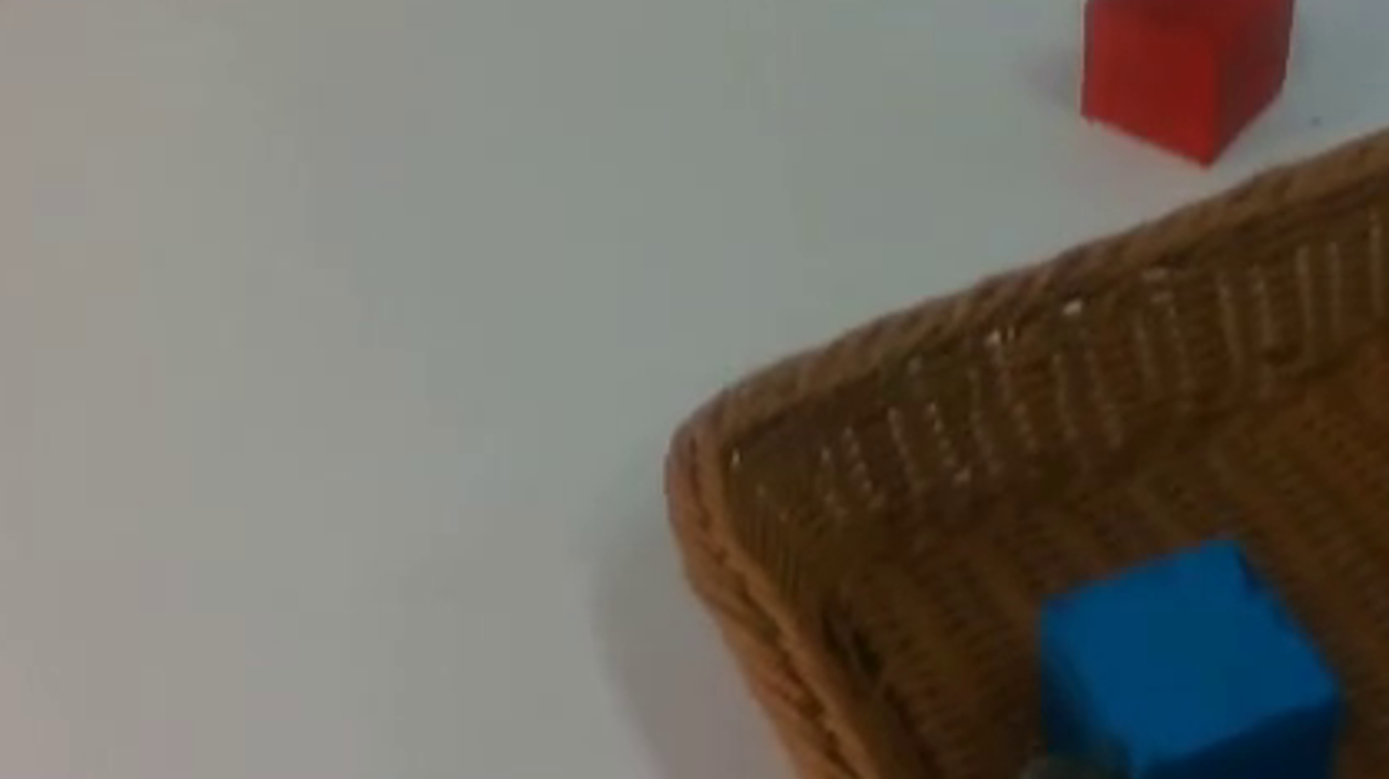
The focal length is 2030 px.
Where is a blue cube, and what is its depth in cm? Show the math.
Location: (1181, 677)
Edges: (1082, 755), (1321, 656)
Size in pixels = sqrt((1321 - 1082)**2 + (755 - 656)**2) = 259 px
Physical size ~ 5.5 cm
Distance from the camera = focal length * physical size / size in pixels = 2030 * 5.5 / 259 = 43.1 cm
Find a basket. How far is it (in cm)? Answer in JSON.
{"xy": [1261, 369], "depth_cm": 55.0}
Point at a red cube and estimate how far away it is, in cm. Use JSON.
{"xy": [1188, 21], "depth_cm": 61.5}
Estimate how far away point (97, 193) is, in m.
0.650
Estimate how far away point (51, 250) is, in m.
0.631
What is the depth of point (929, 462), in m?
0.518
